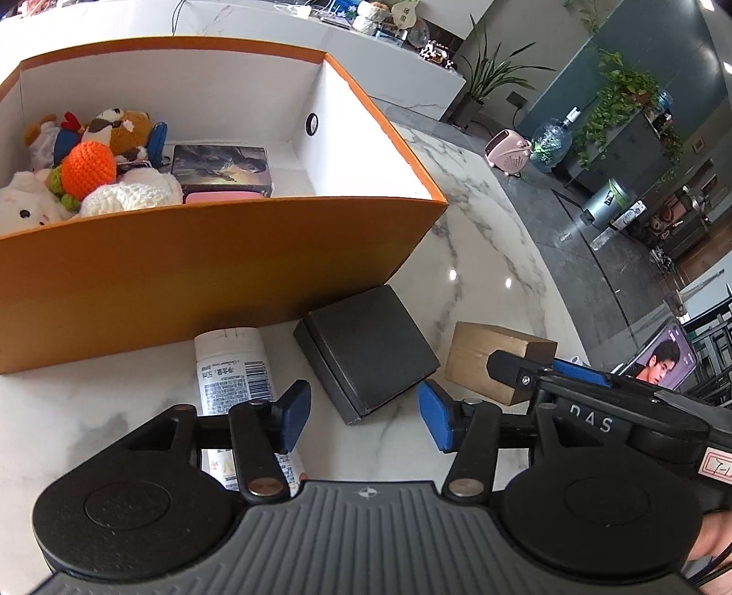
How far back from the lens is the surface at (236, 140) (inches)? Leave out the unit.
11.5
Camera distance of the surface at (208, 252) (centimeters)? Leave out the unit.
12.8
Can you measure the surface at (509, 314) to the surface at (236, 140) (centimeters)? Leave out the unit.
33.2
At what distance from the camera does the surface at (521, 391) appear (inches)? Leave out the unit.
7.1
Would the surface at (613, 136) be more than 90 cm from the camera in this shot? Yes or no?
yes
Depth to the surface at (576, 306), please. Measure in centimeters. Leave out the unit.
132.8
